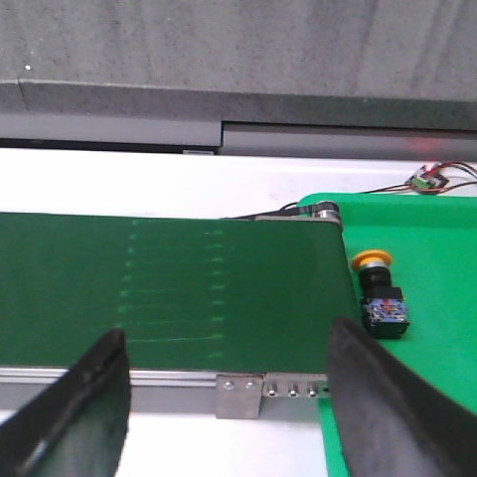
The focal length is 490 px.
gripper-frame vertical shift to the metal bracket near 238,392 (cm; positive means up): -16.5
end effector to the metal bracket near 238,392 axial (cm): 19.2
